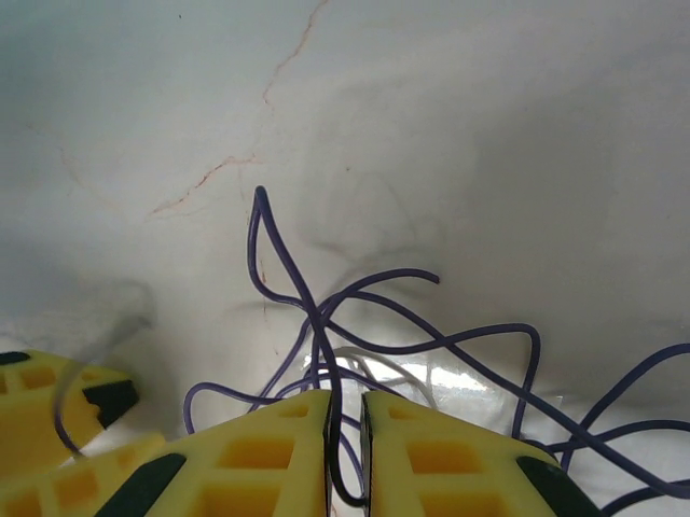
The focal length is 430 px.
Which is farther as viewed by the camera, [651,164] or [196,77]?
[196,77]

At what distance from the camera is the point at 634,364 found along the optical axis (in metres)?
0.091

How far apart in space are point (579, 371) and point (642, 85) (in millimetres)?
61

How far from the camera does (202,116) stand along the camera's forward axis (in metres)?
0.120

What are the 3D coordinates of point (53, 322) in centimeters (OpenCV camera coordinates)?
(-11.8, 2.6, 17.1)

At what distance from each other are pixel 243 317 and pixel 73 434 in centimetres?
7.8

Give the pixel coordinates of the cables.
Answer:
[321,329]

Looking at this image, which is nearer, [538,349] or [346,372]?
[538,349]

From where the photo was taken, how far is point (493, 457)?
2.49 inches

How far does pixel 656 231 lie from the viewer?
0.084 metres

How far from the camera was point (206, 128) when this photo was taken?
0.120 m

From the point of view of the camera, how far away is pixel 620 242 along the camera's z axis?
87mm

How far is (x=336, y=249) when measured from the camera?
0.370 feet

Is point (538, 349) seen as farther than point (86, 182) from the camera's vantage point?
No

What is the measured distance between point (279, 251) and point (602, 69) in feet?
0.282

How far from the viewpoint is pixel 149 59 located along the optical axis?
12.3 centimetres

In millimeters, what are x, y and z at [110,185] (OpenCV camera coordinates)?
(-78, -24, 141)

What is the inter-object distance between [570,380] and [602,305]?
1.9 centimetres
